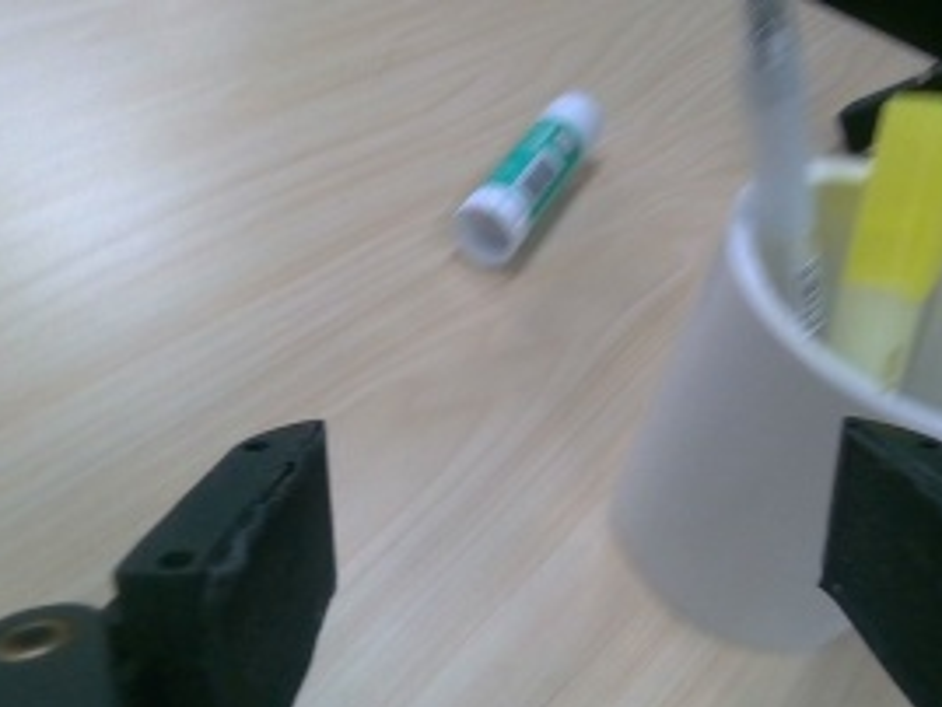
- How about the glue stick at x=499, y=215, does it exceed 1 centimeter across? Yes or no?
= yes
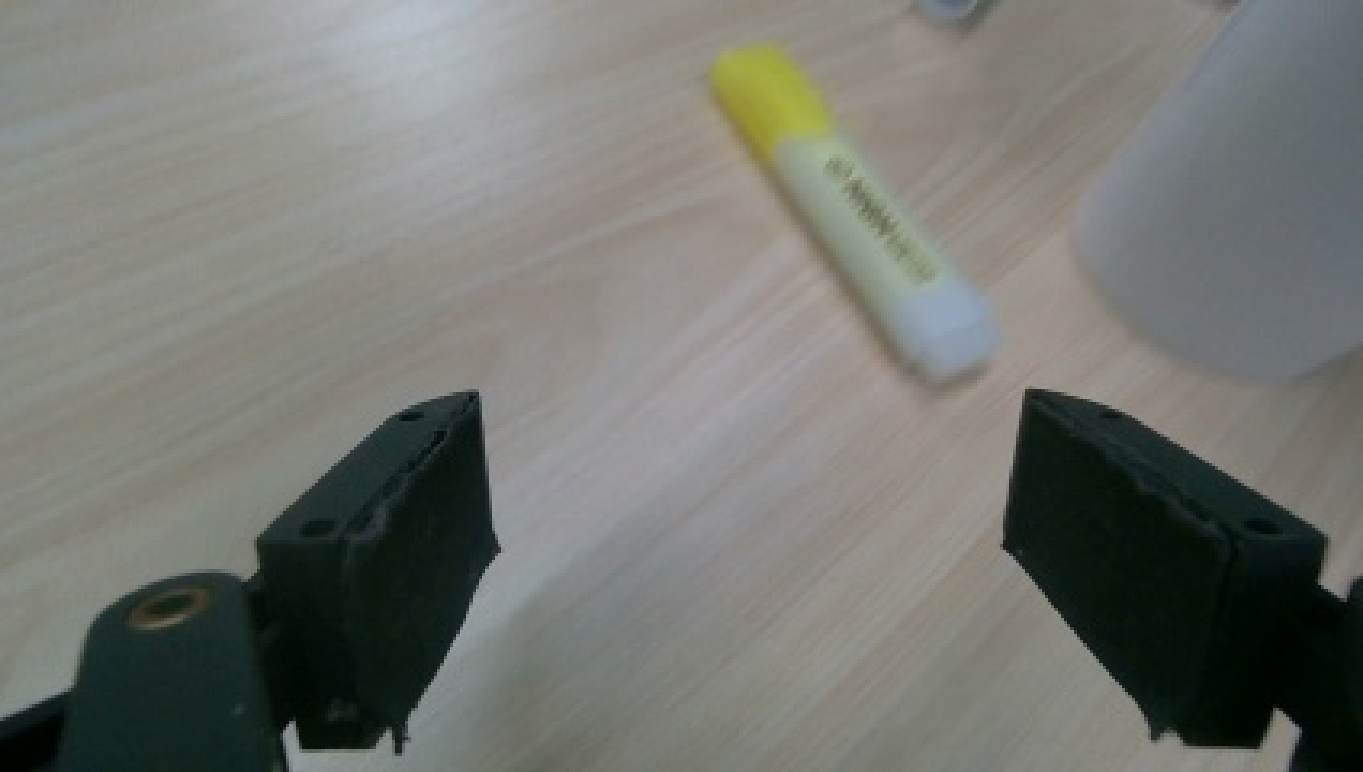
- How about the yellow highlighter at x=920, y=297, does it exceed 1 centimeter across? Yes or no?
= yes
